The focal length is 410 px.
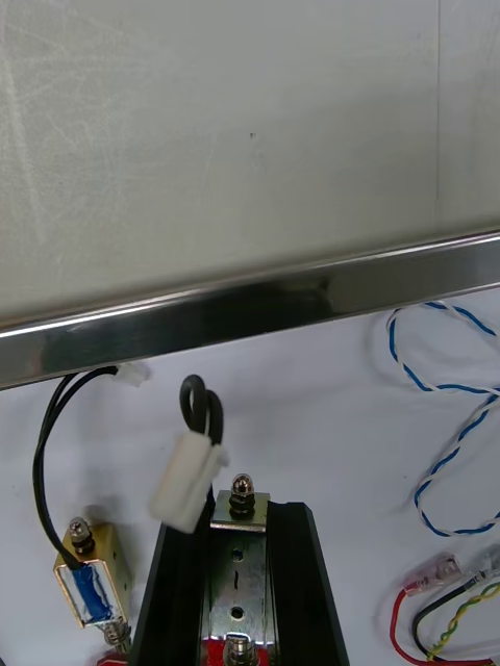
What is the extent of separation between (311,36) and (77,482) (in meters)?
0.134

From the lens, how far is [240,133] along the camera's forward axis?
0.095 metres

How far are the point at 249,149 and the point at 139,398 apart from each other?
0.237 ft

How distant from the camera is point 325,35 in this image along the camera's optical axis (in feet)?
0.294

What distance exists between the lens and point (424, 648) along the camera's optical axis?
0.173 m

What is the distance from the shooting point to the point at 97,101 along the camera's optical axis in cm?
9.0

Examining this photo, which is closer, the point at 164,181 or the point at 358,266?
the point at 358,266

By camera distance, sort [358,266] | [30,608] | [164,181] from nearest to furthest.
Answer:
[358,266] → [164,181] → [30,608]

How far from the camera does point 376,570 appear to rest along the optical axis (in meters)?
0.152

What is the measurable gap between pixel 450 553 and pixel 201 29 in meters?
0.186

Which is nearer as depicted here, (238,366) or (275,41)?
(275,41)

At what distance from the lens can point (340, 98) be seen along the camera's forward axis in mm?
95

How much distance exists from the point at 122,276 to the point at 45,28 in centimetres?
5.5

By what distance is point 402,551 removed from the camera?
15.0 cm

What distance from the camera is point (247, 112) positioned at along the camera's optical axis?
0.308 feet

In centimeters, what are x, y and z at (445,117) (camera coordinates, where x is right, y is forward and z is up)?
(5.0, 9.8, 5.0)

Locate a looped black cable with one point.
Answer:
[199, 404]

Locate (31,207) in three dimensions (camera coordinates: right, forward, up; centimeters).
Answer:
(-5.0, 9.7, 2.8)
